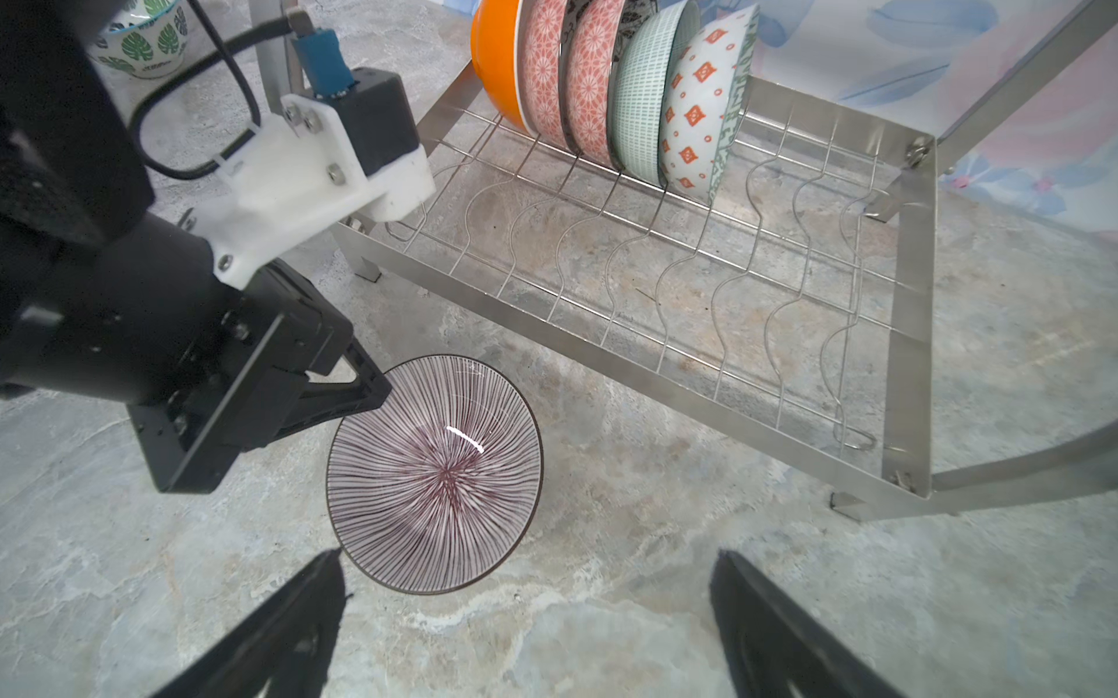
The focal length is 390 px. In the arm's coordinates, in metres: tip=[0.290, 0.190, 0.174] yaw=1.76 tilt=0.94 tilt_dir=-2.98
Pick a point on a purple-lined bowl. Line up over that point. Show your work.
Purple-lined bowl: at (435, 478)
Spot straight below the gripper: (514, 566)
Error right in the picture: about -0.050 m
Error up in the picture: about 0.046 m
Picture right, in the arm's axes = (cos(yaw), sin(yaw)) = (cos(1.76), sin(1.76)) = (-0.188, 0.982)
Picture up, in the arm's axes = (-sin(yaw), cos(yaw)) = (-0.982, -0.188)
Move = error right * picture right + error up * picture up = -0.050 * (-0.188, 0.982) + 0.046 * (-0.982, -0.188) = (-0.036, -0.058) m
Goal = tip + move = (0.290, 0.190) + (-0.036, -0.058) = (0.254, 0.132) m
Distance to move = sqrt((-0.036)^2 + (-0.058)^2) = 0.068 m
Lined up before the move (within 0.02 m)? 0.068 >= 0.02, so no
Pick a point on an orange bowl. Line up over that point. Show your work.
Orange bowl: at (493, 53)
Spot straight below the gripper: (514, 566)
Error right in the picture: about -0.019 m
Error up in the picture: about 0.307 m
Picture right, in the arm's axes = (cos(yaw), sin(yaw)) = (cos(1.76), sin(1.76)) = (-0.188, 0.982)
Picture up, in the arm's axes = (-sin(yaw), cos(yaw)) = (-0.982, -0.188)
Move = error right * picture right + error up * picture up = -0.019 * (-0.188, 0.982) + 0.307 * (-0.982, -0.188) = (-0.298, -0.076) m
Goal = tip + move = (0.290, 0.190) + (-0.298, -0.076) = (-0.008, 0.114) m
Distance to move = sqrt((-0.298)^2 + (-0.076)^2) = 0.308 m
Lined up before the move (within 0.02 m)? 0.308 >= 0.02, so no
